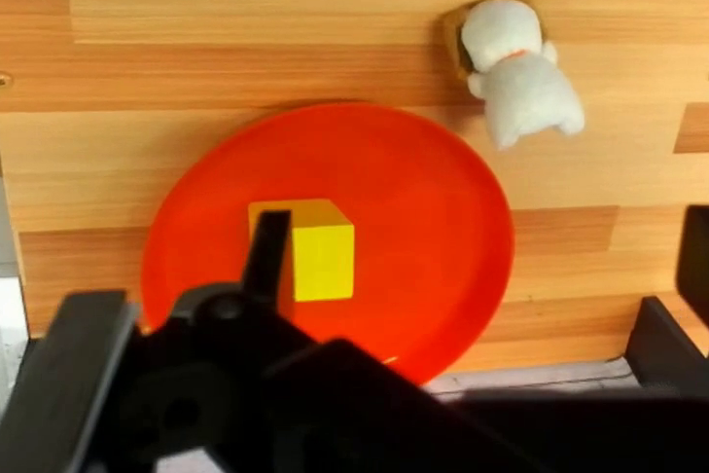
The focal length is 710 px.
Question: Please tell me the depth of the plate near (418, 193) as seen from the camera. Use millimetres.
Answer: 366 millimetres

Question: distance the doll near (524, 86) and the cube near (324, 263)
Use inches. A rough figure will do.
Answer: 5 inches

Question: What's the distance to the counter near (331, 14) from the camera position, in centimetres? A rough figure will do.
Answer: 33 centimetres

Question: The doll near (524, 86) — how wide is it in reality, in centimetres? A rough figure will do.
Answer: 5 centimetres

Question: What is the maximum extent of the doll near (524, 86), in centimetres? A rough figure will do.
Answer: 7 centimetres

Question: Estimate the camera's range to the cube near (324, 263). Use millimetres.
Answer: 339 millimetres

